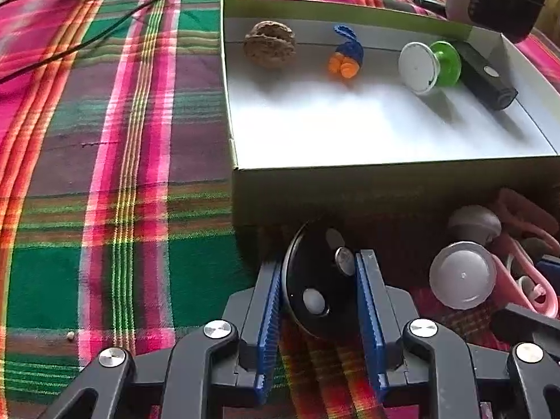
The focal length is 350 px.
<question>Any idea how wide the walnut @ [268, 45] is? Answer in centimetres.</question>
<answer>3.1 cm</answer>
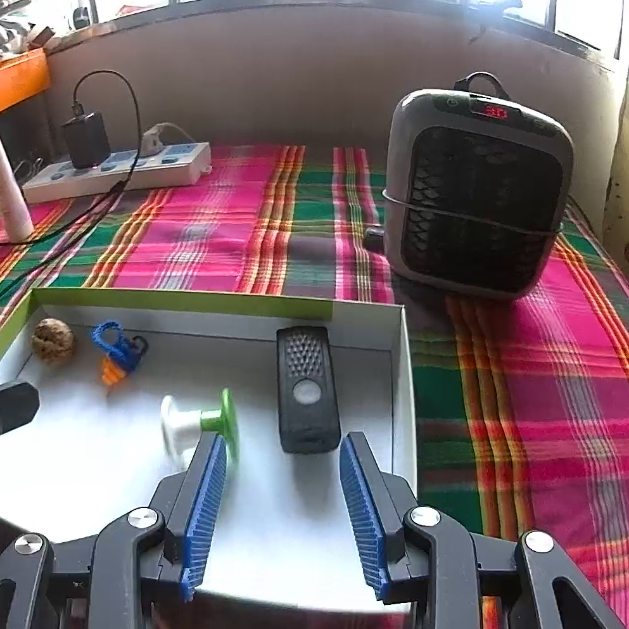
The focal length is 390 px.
<question>Any idea how wide the black remote @ [308, 405] is? Answer in centimetres.</question>
<answer>2.6 cm</answer>
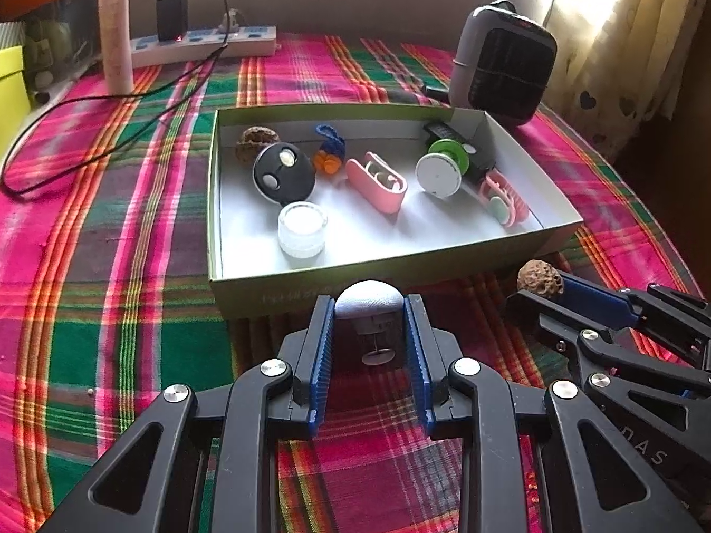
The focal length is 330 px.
<question>Any idea how wide the pink clip @ [375, 181] is? Answer in centimetres.</question>
<answer>2.7 cm</answer>
